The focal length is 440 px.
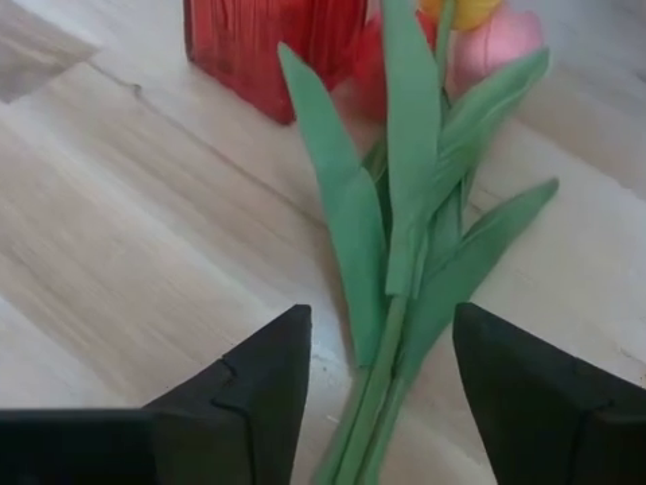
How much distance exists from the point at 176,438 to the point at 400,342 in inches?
3.72

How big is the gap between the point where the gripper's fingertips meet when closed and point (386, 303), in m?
0.019

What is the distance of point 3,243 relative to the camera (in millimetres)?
131

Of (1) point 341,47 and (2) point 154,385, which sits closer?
(2) point 154,385

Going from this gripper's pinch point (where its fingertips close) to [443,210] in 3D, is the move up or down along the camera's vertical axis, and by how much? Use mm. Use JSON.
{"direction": "up", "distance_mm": 29}

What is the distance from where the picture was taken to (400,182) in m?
0.131

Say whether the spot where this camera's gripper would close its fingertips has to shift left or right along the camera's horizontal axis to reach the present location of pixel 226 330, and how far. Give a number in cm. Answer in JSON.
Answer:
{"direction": "left", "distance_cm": 4.3}

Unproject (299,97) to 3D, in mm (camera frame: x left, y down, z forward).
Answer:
(7, -44, 134)

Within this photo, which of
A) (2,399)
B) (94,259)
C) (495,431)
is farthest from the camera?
(94,259)

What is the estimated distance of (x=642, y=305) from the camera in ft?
0.497

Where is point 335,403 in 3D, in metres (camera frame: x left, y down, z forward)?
(-0.004, 0.045, 0.122)

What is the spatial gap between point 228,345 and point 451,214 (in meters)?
0.082

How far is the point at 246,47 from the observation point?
15.2cm

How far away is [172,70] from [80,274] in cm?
8.8

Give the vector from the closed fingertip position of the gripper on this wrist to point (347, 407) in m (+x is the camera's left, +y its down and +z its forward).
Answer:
(0.008, 0.027, 0.014)

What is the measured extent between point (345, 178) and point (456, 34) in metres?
0.085

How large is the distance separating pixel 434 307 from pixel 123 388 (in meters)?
0.090

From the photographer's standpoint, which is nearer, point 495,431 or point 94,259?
point 495,431

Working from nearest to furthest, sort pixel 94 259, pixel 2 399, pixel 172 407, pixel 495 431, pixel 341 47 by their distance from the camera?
pixel 172 407, pixel 495 431, pixel 2 399, pixel 94 259, pixel 341 47

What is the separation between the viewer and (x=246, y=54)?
0.503ft

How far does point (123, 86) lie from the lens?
0.165 metres

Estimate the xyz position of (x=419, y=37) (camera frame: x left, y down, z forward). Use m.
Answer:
(-0.031, -0.066, 0.138)

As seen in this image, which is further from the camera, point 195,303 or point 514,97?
point 514,97

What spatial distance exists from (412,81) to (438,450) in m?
0.109

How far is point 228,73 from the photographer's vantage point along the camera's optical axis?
0.540ft

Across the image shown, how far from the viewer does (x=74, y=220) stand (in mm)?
138

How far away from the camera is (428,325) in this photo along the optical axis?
0.131 metres
